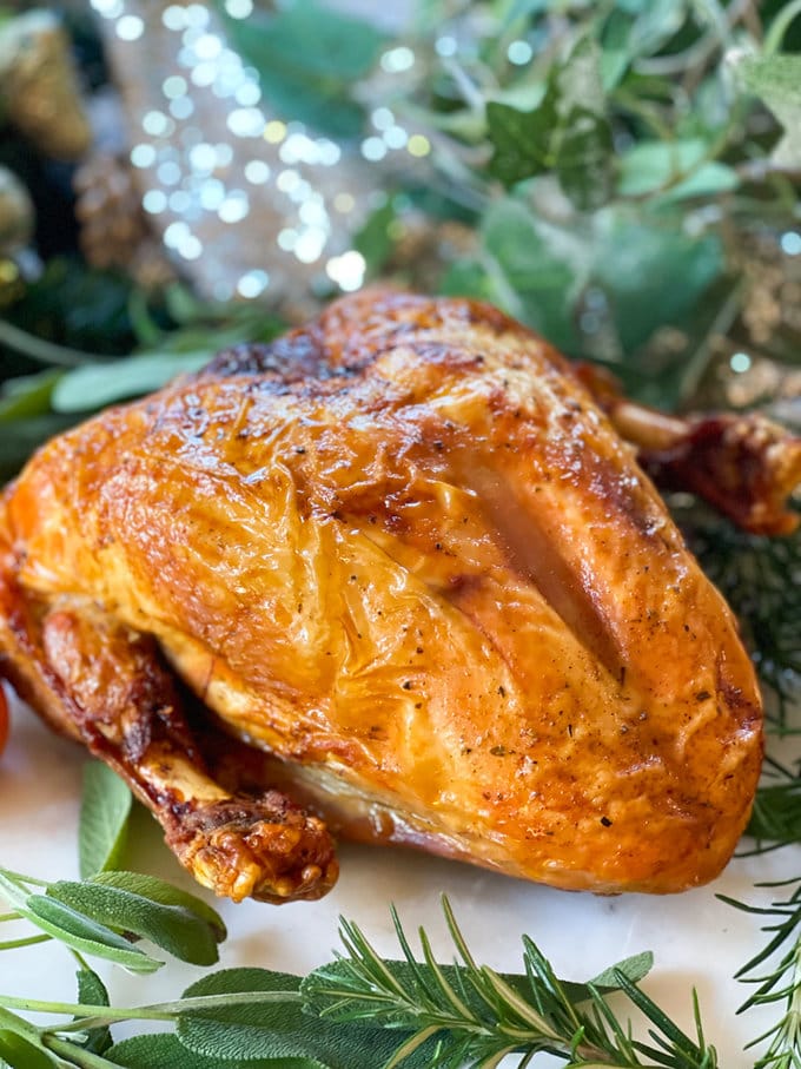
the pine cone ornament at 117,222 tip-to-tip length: 6.4 centimeters
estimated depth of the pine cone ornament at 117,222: 74.1 centimeters
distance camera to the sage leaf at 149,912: 41.7 centimeters
